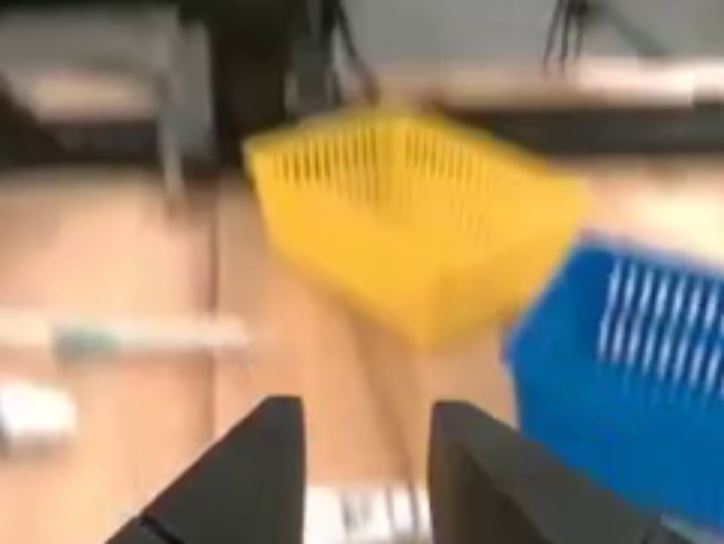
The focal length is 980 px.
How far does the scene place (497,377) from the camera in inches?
17.60

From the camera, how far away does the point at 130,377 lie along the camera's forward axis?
43.5 centimetres

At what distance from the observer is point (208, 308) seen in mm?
486

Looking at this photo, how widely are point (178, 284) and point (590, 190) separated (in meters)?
0.27

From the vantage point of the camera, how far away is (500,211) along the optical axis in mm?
526

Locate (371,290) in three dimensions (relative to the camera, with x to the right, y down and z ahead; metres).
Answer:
(0.003, 0.009, 0.475)

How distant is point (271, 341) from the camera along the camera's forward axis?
1.517 ft

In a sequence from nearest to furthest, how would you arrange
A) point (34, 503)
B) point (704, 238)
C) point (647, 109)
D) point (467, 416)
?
point (467, 416) → point (34, 503) → point (704, 238) → point (647, 109)

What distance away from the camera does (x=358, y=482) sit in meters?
0.39

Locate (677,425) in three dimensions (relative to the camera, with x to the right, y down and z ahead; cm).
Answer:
(10.8, 5.3, 34.7)

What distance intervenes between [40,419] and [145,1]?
21.91 inches

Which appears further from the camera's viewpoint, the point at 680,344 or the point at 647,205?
the point at 647,205

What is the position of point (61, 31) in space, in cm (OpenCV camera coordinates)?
(-27.3, -21.8, 86.5)

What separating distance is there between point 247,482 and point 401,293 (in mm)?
378

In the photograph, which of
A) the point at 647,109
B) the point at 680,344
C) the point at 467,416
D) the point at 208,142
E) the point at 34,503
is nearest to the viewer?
the point at 467,416

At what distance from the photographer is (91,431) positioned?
40.4cm

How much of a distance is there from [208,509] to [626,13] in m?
3.99

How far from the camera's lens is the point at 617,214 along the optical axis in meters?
0.59

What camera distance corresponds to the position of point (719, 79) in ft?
2.46

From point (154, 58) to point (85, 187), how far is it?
25.3cm

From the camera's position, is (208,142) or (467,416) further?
(208,142)

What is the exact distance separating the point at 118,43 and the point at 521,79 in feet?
1.19
